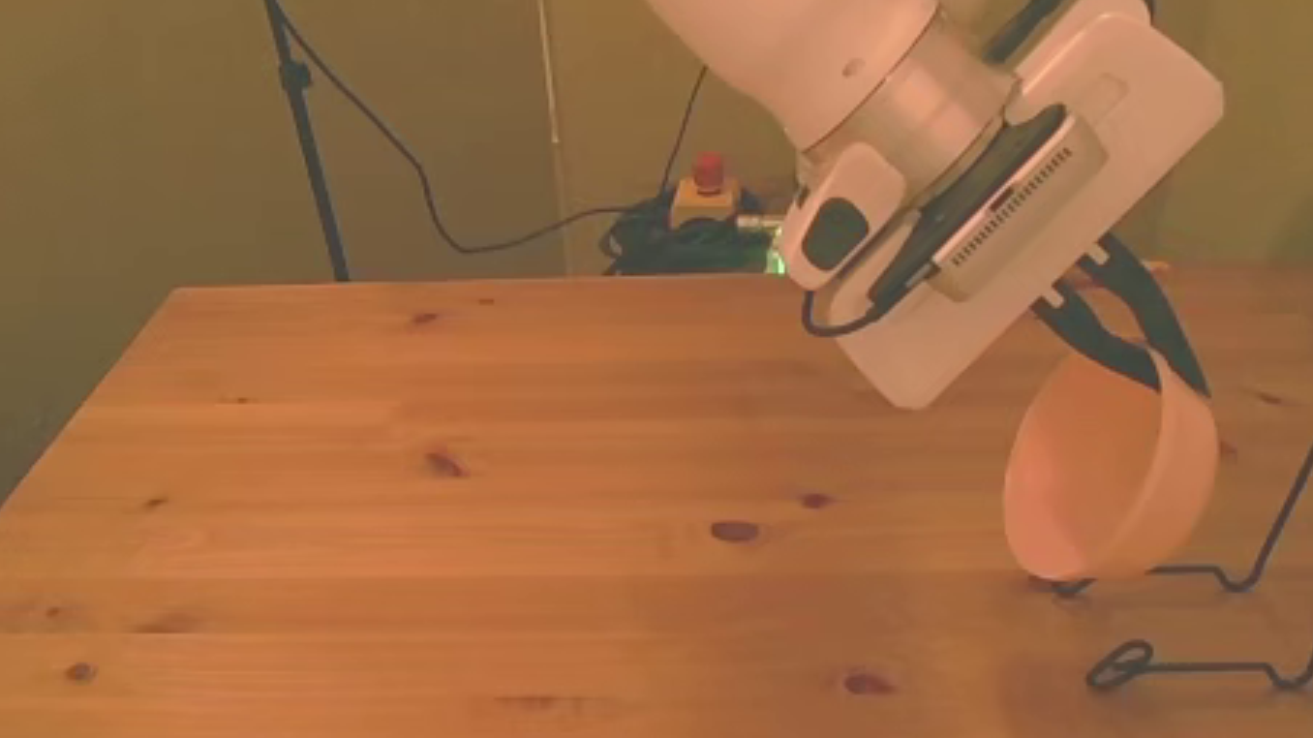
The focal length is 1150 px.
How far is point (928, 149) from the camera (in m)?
0.477
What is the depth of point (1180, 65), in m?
0.487
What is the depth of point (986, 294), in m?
0.521
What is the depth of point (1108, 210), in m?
0.508
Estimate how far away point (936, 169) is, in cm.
48.1
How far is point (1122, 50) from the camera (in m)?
0.486
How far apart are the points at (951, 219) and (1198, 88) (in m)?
0.115
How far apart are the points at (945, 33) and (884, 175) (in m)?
0.063
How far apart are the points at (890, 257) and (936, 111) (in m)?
0.069
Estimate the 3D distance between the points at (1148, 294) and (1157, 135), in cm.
7.4
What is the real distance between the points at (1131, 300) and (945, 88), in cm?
14.0
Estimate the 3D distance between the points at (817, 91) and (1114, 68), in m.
0.128
